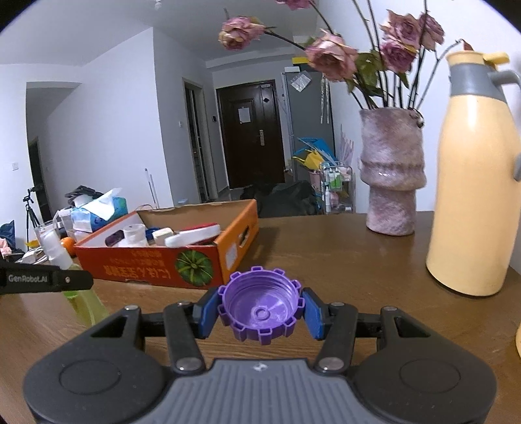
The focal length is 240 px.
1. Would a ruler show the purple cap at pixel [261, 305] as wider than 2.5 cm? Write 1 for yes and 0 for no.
1
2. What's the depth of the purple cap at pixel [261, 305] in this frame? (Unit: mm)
136 mm.
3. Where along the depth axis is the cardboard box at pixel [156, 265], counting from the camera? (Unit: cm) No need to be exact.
33 cm.
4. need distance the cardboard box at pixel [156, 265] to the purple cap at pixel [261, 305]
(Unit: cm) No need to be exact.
25 cm.
